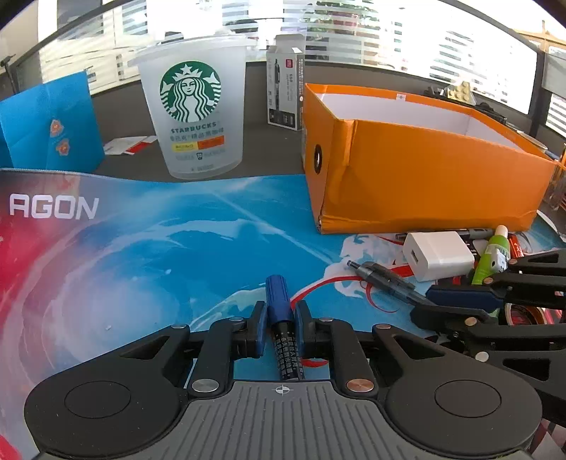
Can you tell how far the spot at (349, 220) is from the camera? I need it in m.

0.218

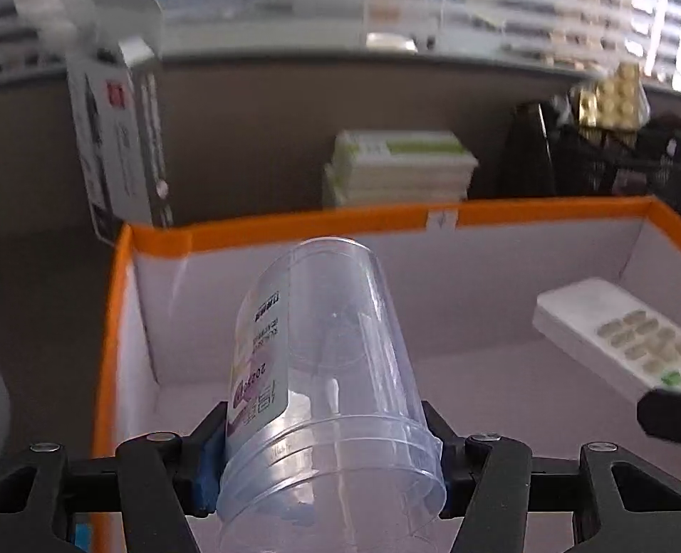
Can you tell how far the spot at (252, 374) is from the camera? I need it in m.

0.115

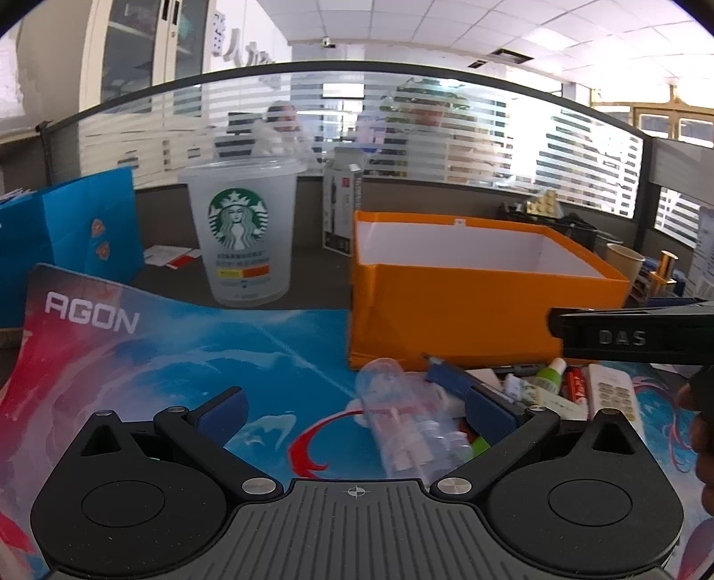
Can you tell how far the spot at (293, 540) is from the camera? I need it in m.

0.045

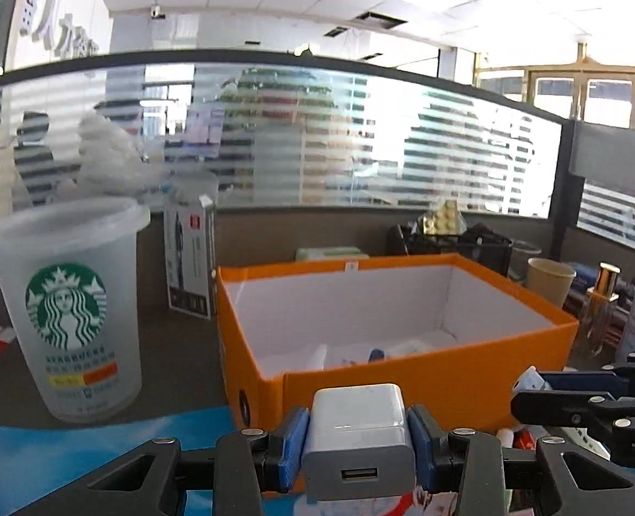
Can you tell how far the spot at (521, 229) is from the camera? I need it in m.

0.712

